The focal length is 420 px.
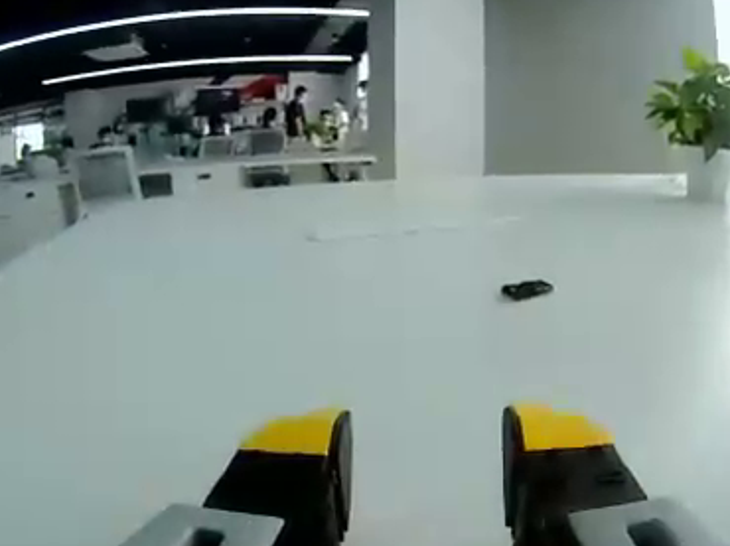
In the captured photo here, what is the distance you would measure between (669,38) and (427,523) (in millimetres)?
2642

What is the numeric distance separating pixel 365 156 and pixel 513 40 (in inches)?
62.73

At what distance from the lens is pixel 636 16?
1761 mm

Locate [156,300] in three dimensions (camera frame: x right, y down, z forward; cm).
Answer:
(-18.0, 2.9, 33.0)

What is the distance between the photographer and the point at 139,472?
148 mm

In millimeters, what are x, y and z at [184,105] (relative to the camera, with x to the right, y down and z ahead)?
(-2226, -1914, 4389)

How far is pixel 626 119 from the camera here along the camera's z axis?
6.787 feet

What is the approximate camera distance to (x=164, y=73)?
15.115ft

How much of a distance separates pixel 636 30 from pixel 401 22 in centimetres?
149.0

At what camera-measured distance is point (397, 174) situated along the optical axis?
8.490 ft

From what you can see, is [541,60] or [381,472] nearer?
[381,472]

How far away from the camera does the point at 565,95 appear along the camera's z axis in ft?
8.187

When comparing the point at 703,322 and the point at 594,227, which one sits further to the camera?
the point at 594,227

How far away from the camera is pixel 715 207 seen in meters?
0.606

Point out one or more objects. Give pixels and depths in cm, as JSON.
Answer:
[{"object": "white table", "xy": [356, 314], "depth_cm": 30.7}, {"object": "small black plastic buckle", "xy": [527, 290], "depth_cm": 31.3}, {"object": "potted plant", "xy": [715, 123], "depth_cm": 59.9}]

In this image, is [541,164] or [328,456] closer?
[328,456]

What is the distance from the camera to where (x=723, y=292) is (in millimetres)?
265

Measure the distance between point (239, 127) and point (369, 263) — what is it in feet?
14.210
